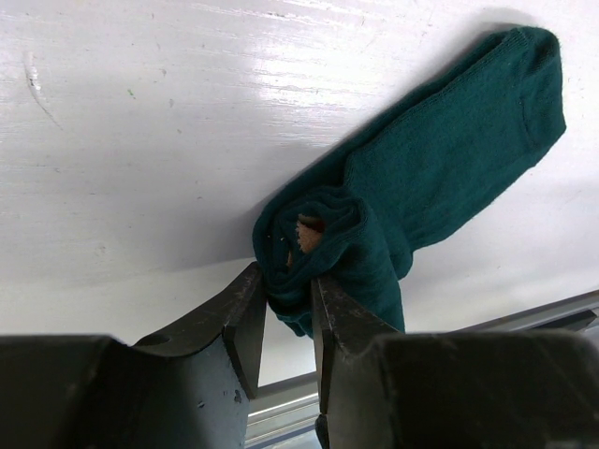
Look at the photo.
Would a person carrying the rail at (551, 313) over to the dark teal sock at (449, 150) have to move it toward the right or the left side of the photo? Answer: Left
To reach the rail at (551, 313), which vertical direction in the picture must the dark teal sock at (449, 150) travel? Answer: Down
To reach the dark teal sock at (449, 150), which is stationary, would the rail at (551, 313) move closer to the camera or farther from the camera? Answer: Closer
